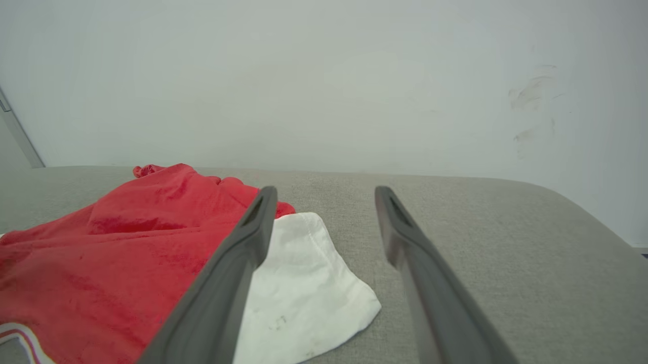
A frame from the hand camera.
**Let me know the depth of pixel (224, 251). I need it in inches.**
The depth of pixel (224, 251) is 3 inches.

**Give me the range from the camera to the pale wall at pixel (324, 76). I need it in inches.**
Along the camera's viewing axis, the pale wall at pixel (324, 76) is 21 inches out.

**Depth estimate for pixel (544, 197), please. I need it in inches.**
Pixel (544, 197) has a depth from the camera of 14 inches.

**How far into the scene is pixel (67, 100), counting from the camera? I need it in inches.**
Pixel (67, 100) sits 26 inches from the camera.

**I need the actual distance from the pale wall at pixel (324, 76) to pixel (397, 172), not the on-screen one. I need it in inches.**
The distance separating the pale wall at pixel (324, 76) and pixel (397, 172) is roughly 11 inches.

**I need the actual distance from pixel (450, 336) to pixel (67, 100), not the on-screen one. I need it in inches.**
From pixel (450, 336) to pixel (67, 100) it is 39 inches.

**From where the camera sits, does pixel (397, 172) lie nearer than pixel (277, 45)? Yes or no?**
No

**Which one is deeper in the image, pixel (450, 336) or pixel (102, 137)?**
When pixel (102, 137) and pixel (450, 336) are compared by camera distance, the farther is pixel (102, 137).

